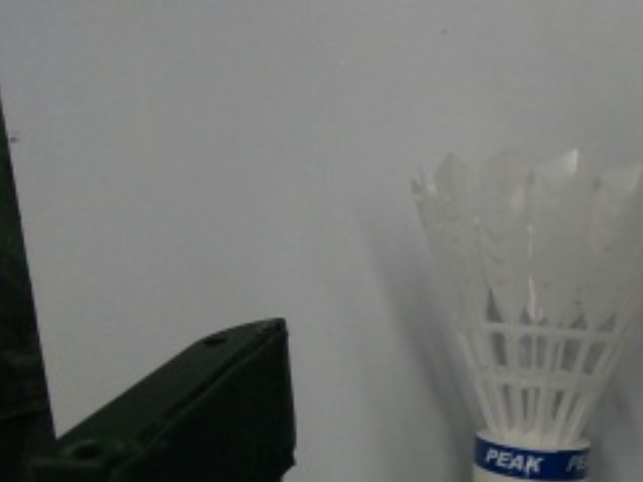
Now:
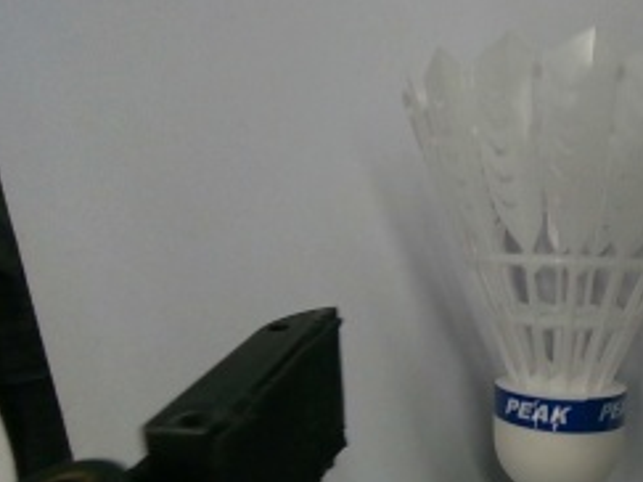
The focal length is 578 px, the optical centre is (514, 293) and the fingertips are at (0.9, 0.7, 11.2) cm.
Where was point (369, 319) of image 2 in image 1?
[358, 373]
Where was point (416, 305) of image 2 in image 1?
[405, 364]
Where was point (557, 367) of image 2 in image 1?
[531, 422]
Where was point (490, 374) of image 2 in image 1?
[470, 428]
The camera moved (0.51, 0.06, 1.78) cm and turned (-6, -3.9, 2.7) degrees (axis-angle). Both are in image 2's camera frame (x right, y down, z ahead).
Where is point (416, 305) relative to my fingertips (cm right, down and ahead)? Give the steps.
Same point in image 1: (405, 364)
Lens distortion: small
Corrected for the turn = (405, 364) rotated by (6, 3.9, -2.7) degrees = (448, 307)
Disparity in x = 448 - 416 = 32 px
Pixels from centre = 448 - 514 = -66 px
Depth = (focal length × move right - pixels from centre × move ahead) / disparity = (578 × 0.51 - (-66) × 1.78) / 32 = (294.78 - (-117.48)) / 32 = 412.26 / 32 = 12.9 cm
Right of the camera = (x - centre x) × depth / focal length = (416 - 514) × 12.9 / 578 = -2.2 cm
Down from the camera = (y - centre y) × depth / focal length = (305 - 293) × 12.9 / 578 = 0.3 cm
From the fingertips = (right, down, depth) - fingertips = (-2.2, 0.3, 12.9) - (0.9, 0.7, 11.2) = (-3.1, -0.4, 1.7) cm
Between the fingers? no
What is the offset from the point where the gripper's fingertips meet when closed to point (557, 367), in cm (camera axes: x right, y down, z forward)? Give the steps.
Same point in image 1: (531, 422)
Lens distortion: small
Corrected for the turn = (531, 422) rotated by (6, 3.9, -2.7) degrees = (574, 358)
Disparity in x = 574 - 557 = 17 px
Pixels from centre = 574 - 514 = 60 px
Depth = (focal length × move right - pixels from centre × move ahead) / disparity = (578 × 0.51 - 60 × 1.78) / 17 = (294.78 - 106.8) / 17 = 187.98 / 17 = 11.1 cm
Right of the camera = (x - centre x) × depth / focal length = (557 - 514) × 11.1 / 578 = 0.8 cm
Down from the camera = (y - centre y) × depth / focal length = (367 - 293) × 11.1 / 578 = 1.4 cm
From the fingertips = (right, down, depth) - fingertips = (0.8, 1.4, 11.1) - (0.9, 0.7, 11.2) = (-0.1, 0.7, -0.1) cm
Between the fingers? yes
